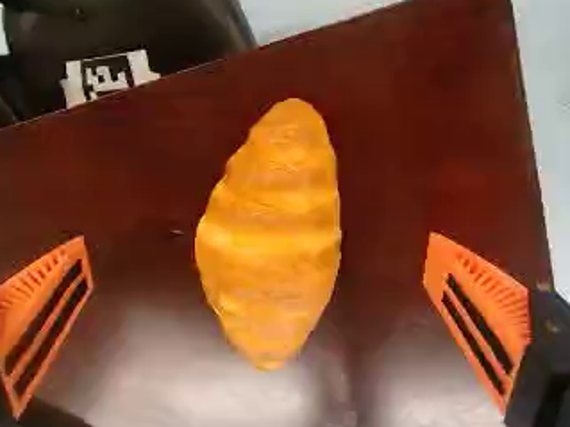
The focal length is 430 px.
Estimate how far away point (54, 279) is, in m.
0.150
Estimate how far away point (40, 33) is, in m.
0.617
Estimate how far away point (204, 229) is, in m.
0.191
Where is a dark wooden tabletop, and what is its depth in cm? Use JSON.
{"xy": [438, 93], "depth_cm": 17.0}
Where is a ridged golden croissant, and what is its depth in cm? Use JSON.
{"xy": [274, 190], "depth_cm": 17.2}
